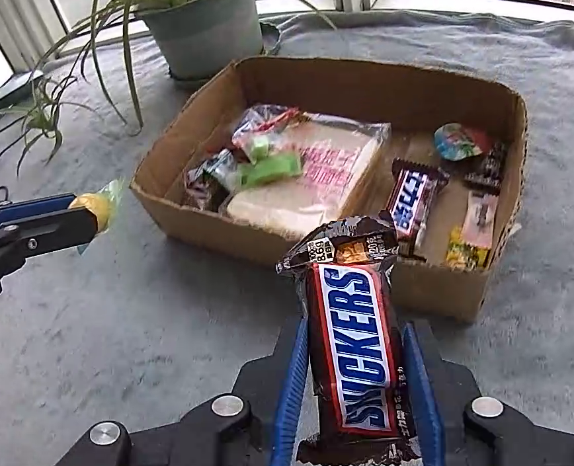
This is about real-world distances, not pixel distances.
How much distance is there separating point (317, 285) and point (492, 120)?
24.3 cm

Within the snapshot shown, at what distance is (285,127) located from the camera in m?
0.305

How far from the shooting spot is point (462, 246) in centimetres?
24.4

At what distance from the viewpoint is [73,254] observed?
1.164ft

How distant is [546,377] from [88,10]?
0.949 meters

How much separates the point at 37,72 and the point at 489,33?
729mm

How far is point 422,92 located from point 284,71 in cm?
12.6

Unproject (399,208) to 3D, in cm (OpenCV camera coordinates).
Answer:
(7.2, -1.6, 25.4)

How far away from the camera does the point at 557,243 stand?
0.236 metres

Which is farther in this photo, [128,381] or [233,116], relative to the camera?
[233,116]

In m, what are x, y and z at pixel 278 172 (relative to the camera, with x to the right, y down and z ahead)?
(-0.006, -0.042, 0.279)

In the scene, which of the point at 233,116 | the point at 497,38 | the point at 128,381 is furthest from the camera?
the point at 497,38

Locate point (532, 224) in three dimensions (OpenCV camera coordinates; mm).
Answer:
(172, -6, 251)

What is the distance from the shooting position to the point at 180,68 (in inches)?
17.74

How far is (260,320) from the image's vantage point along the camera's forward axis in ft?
0.873

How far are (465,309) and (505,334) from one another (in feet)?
0.111

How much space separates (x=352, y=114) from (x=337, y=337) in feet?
0.908

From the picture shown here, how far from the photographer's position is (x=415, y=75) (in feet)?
0.951

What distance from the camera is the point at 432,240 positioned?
26.0 cm

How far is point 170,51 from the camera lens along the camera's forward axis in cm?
43.3

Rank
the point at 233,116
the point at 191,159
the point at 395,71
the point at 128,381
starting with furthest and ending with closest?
1. the point at 233,116
2. the point at 191,159
3. the point at 395,71
4. the point at 128,381

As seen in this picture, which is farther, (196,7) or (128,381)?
(196,7)

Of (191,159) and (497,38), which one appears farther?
(497,38)
